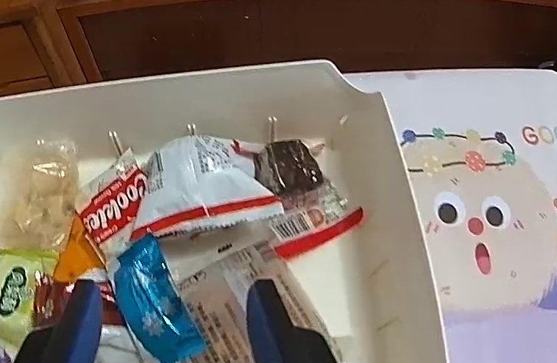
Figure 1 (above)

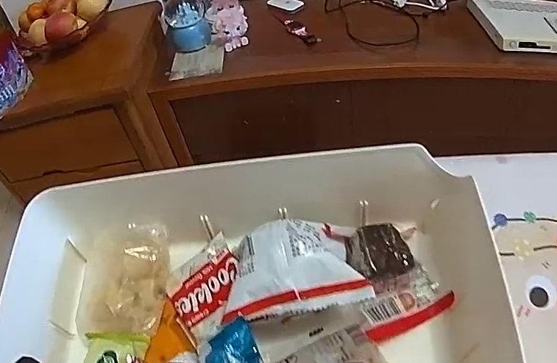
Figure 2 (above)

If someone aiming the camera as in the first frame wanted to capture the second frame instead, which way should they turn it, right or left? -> left
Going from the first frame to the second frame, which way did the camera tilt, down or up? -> up
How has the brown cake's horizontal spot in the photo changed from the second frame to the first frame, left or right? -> left
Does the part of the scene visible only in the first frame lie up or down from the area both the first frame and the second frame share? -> down
